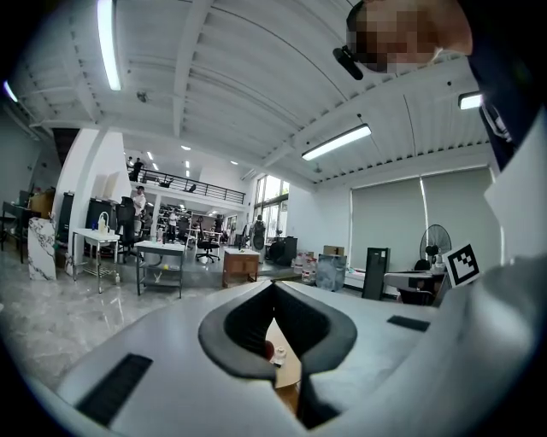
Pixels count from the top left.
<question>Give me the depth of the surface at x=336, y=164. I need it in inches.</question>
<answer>The surface at x=336, y=164 sits about 112.3 in away.</answer>
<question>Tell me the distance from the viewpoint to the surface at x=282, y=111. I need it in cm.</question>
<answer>About 162.1 cm.</answer>
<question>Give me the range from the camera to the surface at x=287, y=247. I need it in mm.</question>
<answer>It's about 3803 mm away.</answer>
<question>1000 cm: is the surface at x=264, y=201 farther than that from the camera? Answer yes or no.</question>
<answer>No</answer>
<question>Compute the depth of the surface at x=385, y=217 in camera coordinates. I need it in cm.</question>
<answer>252.1 cm from the camera.</answer>
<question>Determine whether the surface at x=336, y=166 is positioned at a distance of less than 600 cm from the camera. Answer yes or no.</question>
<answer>Yes</answer>
